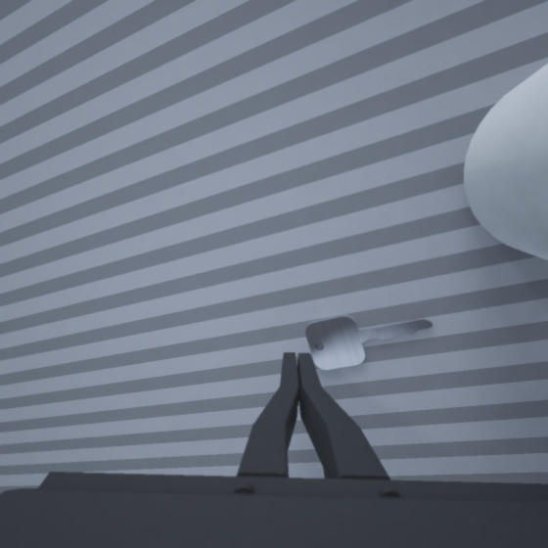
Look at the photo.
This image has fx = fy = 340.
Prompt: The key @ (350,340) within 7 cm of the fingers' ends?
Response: Yes

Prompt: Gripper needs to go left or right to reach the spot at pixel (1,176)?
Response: left

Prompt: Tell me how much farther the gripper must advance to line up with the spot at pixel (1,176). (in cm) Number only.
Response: 6.9

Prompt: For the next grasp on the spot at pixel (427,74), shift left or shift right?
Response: right

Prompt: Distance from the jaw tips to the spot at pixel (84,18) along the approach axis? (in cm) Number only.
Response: 5.7

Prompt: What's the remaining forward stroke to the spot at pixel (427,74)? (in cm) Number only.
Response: 1.5

